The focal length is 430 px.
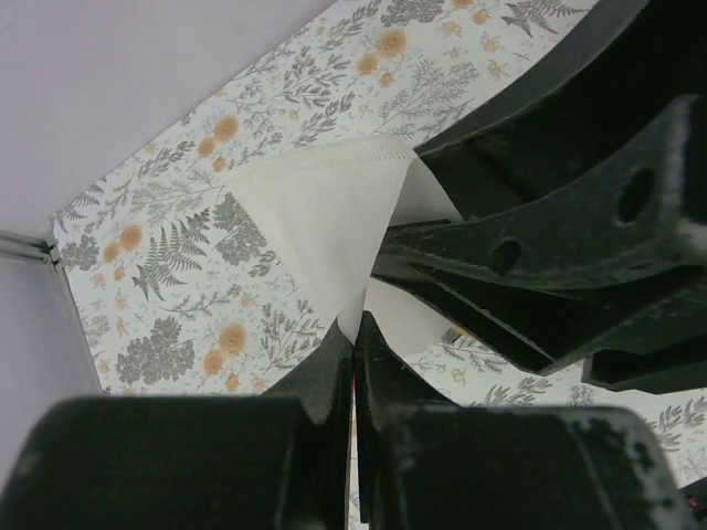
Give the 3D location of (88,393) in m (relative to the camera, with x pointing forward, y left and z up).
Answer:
(0.632, 0.400, -0.188)

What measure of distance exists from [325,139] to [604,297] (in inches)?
20.76

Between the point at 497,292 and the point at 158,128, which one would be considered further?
the point at 158,128

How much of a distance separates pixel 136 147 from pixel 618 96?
0.718 m

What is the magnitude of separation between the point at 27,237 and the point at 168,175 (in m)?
0.281

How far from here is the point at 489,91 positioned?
0.520m

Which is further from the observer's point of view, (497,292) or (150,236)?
(150,236)

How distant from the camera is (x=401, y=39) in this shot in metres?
0.569

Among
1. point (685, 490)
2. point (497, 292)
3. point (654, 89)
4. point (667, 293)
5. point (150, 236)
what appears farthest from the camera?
point (150, 236)

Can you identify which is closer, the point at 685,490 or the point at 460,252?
the point at 460,252

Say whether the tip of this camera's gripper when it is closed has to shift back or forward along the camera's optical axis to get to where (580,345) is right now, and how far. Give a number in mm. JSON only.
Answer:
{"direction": "back", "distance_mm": 48}

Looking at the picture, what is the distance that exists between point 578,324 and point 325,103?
1.778ft

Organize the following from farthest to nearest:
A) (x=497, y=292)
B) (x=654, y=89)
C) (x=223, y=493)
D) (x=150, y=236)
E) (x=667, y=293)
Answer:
(x=150, y=236), (x=497, y=292), (x=654, y=89), (x=667, y=293), (x=223, y=493)

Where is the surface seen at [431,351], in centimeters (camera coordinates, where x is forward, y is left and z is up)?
(48.4, -8.0, -9.5)

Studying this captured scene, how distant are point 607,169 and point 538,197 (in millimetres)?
61

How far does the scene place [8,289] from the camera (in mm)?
644

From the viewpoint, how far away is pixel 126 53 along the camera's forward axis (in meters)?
0.539

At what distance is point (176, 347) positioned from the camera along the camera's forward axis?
1.913 ft

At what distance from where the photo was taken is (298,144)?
585 mm

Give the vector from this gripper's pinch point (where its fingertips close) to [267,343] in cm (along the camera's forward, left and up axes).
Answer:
(39.5, 11.4, -7.8)

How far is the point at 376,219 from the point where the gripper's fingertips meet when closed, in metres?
0.039

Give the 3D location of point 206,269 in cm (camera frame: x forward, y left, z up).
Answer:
(59.1, 21.1, -0.5)

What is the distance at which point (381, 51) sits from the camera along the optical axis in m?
0.574

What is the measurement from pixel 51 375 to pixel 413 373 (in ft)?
2.357

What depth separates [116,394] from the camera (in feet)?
1.960

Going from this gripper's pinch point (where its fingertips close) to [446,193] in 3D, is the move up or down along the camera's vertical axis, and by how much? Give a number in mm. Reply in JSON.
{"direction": "up", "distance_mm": 43}

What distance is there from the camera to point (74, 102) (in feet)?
1.830
